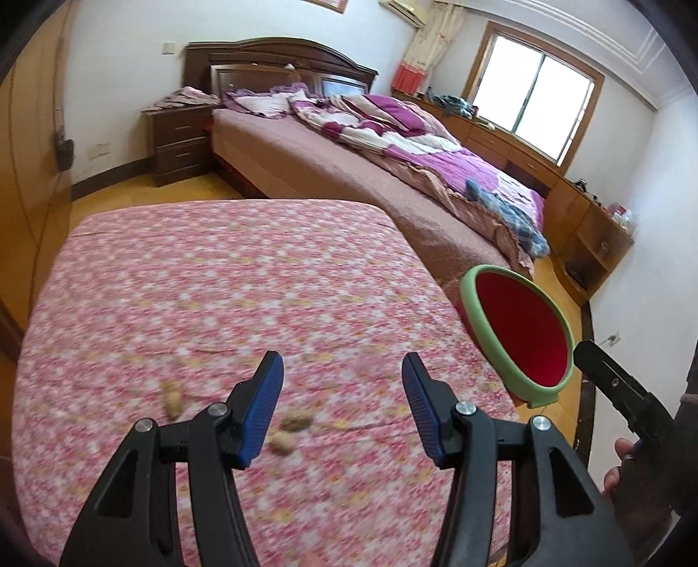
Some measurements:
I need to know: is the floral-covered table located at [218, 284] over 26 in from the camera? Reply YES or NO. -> NO
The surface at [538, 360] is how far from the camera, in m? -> Approx. 0.395 m
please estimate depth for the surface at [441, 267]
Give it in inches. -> Approx. 30.6 in
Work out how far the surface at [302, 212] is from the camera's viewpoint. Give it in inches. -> Approx. 16.5 in
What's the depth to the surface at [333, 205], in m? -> Approx. 0.461 m
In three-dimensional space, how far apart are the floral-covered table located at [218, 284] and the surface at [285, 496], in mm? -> Approx. 226 mm
